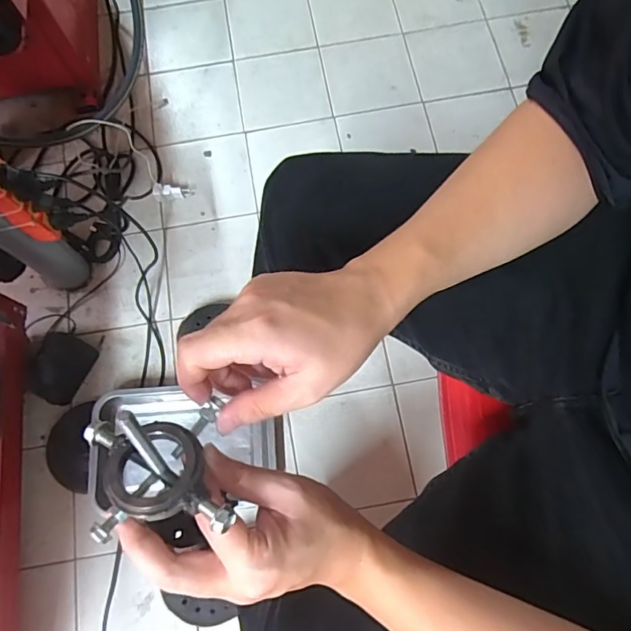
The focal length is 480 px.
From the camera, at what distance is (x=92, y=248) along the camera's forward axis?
3.269ft

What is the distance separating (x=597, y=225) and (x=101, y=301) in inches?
35.03

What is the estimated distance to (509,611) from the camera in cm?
28.7

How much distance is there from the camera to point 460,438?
0.514 meters

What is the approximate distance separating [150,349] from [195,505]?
73.5 cm

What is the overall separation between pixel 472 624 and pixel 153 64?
126.7 cm

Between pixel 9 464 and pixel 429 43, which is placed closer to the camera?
pixel 9 464

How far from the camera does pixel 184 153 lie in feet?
3.493

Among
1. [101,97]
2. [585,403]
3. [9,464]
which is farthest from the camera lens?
[101,97]

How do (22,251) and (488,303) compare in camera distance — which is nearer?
(488,303)

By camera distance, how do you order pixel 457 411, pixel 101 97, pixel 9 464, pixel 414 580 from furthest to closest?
pixel 101 97 → pixel 9 464 → pixel 457 411 → pixel 414 580

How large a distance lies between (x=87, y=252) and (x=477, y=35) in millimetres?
1045

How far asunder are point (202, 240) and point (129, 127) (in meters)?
0.341

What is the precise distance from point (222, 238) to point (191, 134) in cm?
27.2

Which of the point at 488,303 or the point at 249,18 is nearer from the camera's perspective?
the point at 488,303

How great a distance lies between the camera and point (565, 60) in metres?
0.310

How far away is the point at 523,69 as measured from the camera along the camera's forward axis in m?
1.109

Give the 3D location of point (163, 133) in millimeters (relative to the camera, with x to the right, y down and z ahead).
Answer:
(-345, -414, 1085)

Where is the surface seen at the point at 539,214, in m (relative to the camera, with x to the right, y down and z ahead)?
(0.153, -0.069, 0.330)

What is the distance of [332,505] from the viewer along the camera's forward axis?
0.288m

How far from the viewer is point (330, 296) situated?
27.7cm

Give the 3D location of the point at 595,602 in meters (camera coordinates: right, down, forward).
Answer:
(0.179, 0.184, 0.310)

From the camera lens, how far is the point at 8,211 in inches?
27.72
